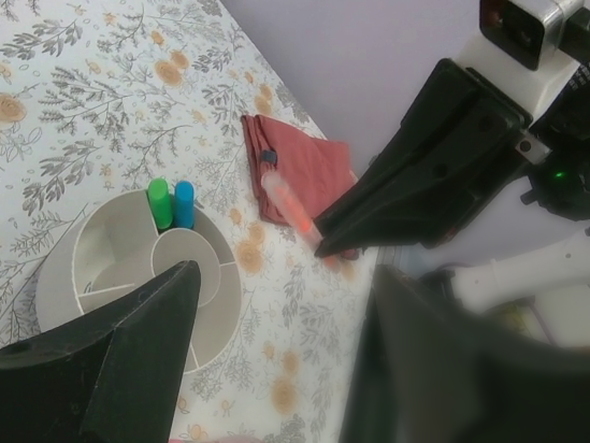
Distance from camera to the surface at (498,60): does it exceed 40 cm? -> nope
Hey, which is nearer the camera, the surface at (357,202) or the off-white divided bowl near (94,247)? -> the surface at (357,202)
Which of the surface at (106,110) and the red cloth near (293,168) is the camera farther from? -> the red cloth near (293,168)
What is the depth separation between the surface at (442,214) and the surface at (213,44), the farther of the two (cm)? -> around 39.3 cm
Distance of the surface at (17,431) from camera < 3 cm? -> nope
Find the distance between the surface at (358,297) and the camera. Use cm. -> around 69.5 cm
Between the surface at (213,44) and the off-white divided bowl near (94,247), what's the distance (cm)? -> around 42.3 cm
